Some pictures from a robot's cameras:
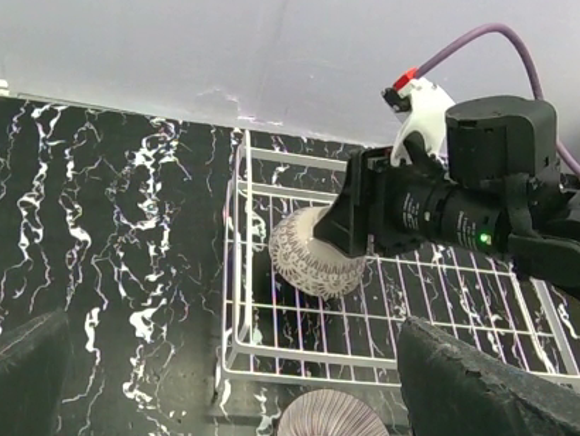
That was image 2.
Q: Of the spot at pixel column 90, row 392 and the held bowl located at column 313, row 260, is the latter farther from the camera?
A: Yes
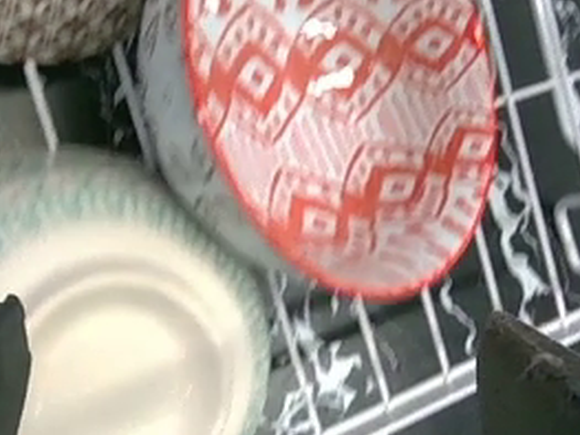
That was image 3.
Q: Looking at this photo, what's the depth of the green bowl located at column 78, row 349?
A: 18.3 cm
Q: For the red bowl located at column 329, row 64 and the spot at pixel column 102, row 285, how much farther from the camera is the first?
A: 8.5 cm
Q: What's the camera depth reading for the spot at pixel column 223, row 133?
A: 24.6 cm
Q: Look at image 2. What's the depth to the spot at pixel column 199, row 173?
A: 75.2 cm
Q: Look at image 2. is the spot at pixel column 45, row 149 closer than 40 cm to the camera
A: No
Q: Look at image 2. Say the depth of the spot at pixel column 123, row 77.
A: 78.1 cm
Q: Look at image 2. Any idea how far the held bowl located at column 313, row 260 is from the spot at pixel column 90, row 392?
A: 26.3 cm
